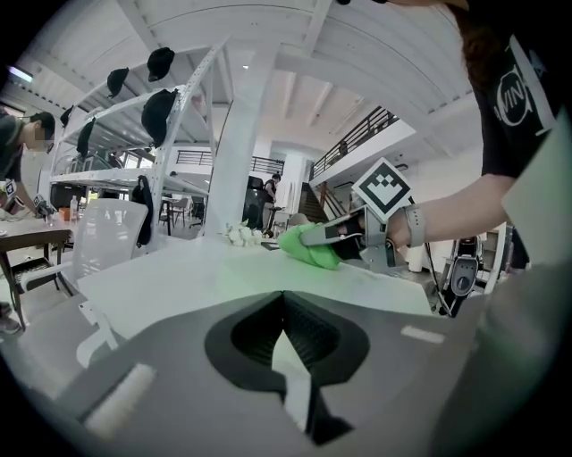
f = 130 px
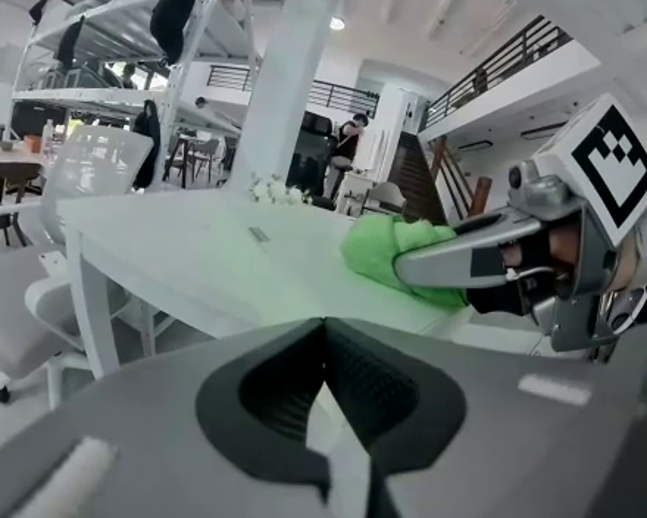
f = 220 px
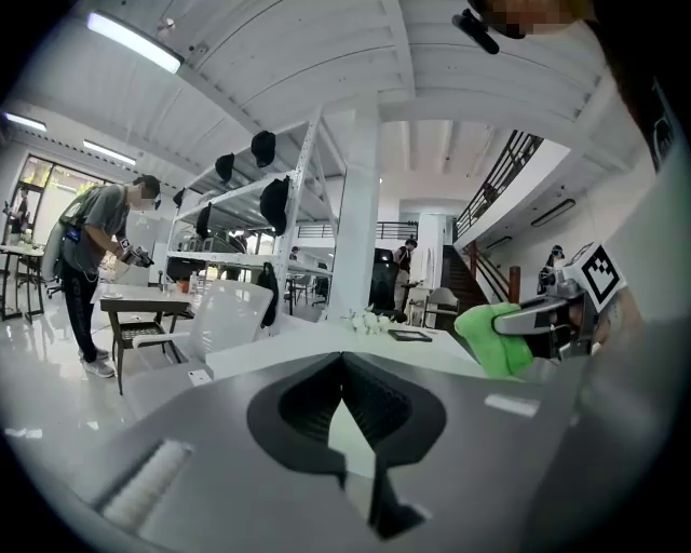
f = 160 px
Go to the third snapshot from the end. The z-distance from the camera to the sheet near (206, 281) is 23.9 cm.
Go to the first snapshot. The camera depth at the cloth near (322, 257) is 23.6 cm.
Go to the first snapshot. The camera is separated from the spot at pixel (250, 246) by 58.9 cm.
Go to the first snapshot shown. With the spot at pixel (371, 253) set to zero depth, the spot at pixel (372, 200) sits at -2.7 cm.
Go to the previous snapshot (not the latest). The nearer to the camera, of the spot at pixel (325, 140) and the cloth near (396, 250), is the cloth near (396, 250).
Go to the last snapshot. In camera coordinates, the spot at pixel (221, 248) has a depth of 117.7 cm.
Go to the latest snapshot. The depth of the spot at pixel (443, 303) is 229.4 cm.
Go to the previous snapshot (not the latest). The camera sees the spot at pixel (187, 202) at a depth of 45.3 cm.
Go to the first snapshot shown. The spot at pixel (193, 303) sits 16.9 cm from the camera.
